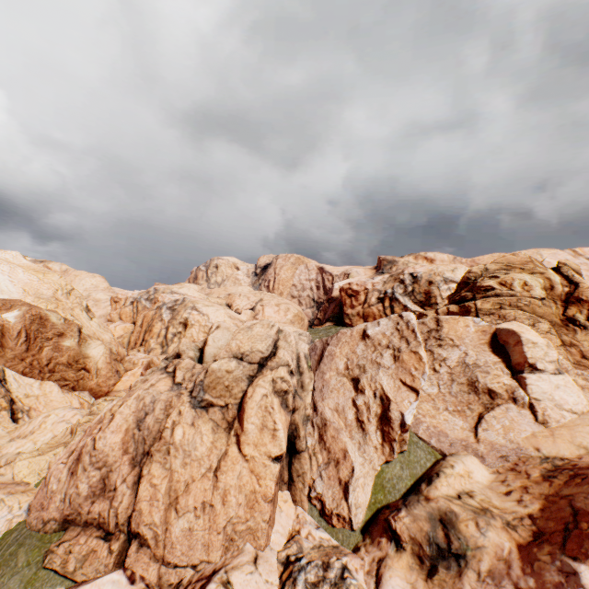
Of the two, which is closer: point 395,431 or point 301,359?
point 395,431

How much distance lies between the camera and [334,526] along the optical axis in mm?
10492

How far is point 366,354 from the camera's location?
1381 cm

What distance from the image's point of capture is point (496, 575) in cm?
726

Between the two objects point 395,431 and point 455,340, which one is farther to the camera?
point 455,340

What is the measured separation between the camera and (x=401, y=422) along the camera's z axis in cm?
1141

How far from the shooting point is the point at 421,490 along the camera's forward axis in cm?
1016

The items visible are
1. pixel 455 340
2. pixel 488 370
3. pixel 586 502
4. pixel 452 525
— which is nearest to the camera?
pixel 586 502

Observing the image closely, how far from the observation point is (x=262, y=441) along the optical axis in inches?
441

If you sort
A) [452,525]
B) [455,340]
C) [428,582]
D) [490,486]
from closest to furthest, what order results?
[428,582], [452,525], [490,486], [455,340]

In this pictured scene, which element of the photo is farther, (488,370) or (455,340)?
(455,340)

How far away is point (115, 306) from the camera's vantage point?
76000 mm

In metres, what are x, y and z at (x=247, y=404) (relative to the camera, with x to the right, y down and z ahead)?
(-1.96, 4.54, 12.16)

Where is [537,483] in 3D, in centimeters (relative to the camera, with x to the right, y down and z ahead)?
(748, 581, 905)

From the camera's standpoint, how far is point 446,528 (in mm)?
8727

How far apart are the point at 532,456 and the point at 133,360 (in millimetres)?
49380

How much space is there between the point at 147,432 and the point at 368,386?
32.5 ft

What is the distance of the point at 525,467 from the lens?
10.1 metres

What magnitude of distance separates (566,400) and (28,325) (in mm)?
43453

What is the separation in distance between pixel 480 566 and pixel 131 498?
39.8ft

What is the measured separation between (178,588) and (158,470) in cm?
386

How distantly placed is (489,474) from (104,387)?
143ft

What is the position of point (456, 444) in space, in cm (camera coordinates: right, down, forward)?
(649, 598, 1177)
